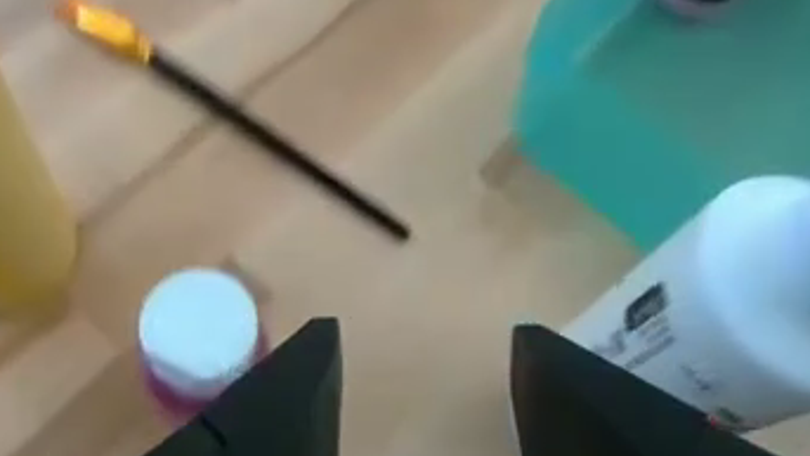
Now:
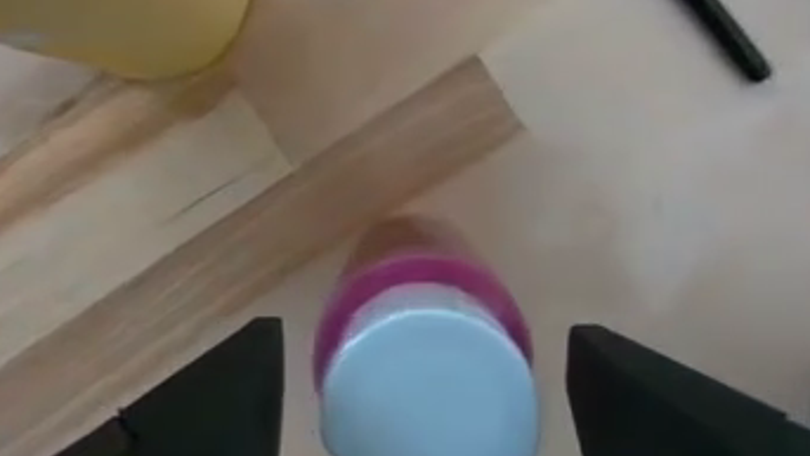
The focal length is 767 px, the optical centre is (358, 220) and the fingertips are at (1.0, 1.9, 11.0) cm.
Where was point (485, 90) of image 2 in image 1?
[242, 276]
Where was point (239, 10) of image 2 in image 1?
[70, 259]
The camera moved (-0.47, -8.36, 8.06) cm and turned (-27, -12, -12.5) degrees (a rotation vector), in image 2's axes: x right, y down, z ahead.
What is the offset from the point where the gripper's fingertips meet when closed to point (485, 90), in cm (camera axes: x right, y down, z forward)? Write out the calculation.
Match in image 1: (242, 276)
Lens distortion: small
With the camera's turn undone = (242, 276) rotated by (27, 12, 12.5) degrees = (435, -111)
Shift in y = -111 - 90 = -201 px
Pixels from centre = -111 - 220 = -331 px
Depth = (focal length * move down - pixels from centre * move ahead) / shift = (767 * (-8.36) - (-331) * 8.06) / (-201) = (-6412.12 - (-2667.86)) / (-201) = -3744.26 / (-201) = 18.6 cm
Right of the camera = (x - centre x) * depth / focal length = (485 - 358) * 18.6 / 767 = 3.1 cm
Down from the camera = (y - centre y) * depth / focal length = (90 - 220) * 18.6 / 767 = -3.2 cm
Offset = (right, down, depth) - fingertips = (3.1, -3.2, 18.6) - (1.0, 1.9, 11.0) = (2.1, -5.1, 7.6) cm
Would the fingertips close on that exact spot? no
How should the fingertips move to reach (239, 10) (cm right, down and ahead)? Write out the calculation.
Match in image 1: (70, 259)
Lens distortion: small
With the camera's turn undone = (70, 259) rotated by (27, 12, 12.5) degrees = (263, -165)
Shift in y = -165 - 10 = -175 px
Pixels from centre = -165 - 220 = -385 px
Depth = (focal length * move down - pixels from centre * move ahead) / shift = (767 * (-8.36) - (-385) * 8.06) / (-175) = (-6412.12 - (-3103.1)) / (-175) = -3309.02 / (-175) = 18.9 cm
Right of the camera = (x - centre x) * depth / focal length = (239 - 358) * 18.9 / 767 = -2.9 cm
Down from the camera = (y - centre y) * depth / focal length = (10 - 220) * 18.9 / 767 = -5.2 cm
Offset = (right, down, depth) - fingertips = (-2.9, -5.2, 18.9) - (1.0, 1.9, 11.0) = (-3.9, -7.1, 7.9) cm
Would the fingertips close on that exact spot? no
